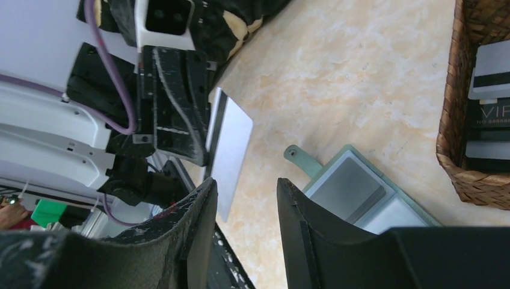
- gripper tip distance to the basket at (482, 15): 240 mm.
